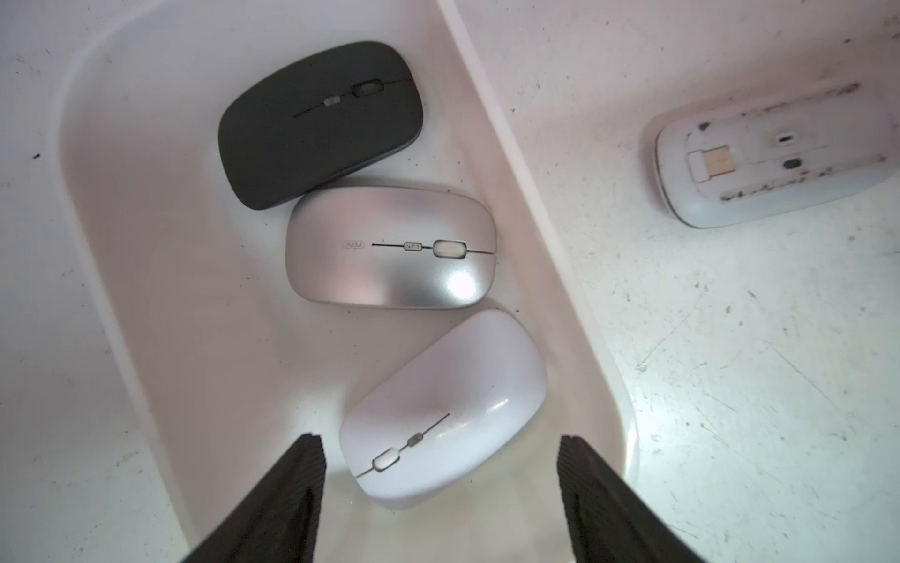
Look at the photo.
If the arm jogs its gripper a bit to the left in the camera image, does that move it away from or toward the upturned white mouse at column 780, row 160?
away from

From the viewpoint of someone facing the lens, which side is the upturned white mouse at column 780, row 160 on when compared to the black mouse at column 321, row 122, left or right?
left

